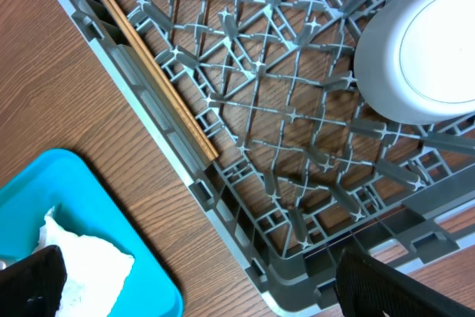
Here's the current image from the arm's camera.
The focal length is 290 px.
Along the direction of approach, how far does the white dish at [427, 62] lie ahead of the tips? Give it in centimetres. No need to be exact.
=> The white dish at [427, 62]: 15cm.
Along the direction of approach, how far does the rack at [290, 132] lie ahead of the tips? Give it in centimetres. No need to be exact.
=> The rack at [290, 132]: 25cm.
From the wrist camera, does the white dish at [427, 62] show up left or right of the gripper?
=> The answer is right.
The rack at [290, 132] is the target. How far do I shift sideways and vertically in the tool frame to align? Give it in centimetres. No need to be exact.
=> Go 11cm to the right and 4cm down.
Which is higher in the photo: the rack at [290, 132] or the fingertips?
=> In the photo, the rack at [290, 132] appears higher than the fingertips.
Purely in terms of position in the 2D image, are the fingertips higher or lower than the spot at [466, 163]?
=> In the 2D image, the fingertips appear lower than the spot at [466, 163].
